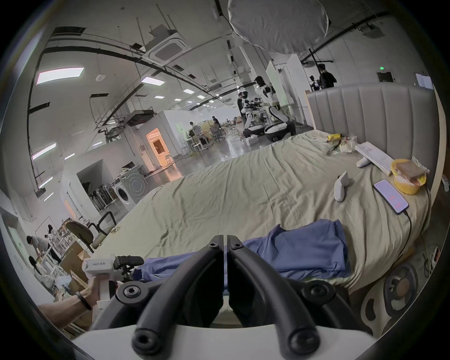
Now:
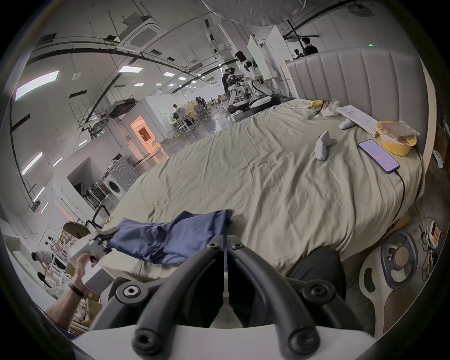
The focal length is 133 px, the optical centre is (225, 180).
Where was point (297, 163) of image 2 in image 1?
[316, 203]
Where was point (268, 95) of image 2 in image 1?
[284, 122]
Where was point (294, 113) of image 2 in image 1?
[312, 146]
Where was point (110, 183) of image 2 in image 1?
[119, 189]
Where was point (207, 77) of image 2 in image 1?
[224, 98]
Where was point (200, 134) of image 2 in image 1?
[213, 155]
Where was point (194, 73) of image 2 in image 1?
[212, 93]
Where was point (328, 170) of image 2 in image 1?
[345, 212]
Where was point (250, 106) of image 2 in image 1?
[266, 132]
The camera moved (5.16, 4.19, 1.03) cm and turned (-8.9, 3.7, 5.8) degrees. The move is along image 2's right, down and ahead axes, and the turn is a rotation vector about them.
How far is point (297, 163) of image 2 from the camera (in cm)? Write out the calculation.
In image 1: (316, 203)
Lens distortion: too large to triangulate
Depth by eye: about 38.8 cm
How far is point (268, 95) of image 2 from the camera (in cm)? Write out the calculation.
In image 1: (284, 122)
Lens distortion: too large to triangulate
Depth by eye: about 245.3 cm
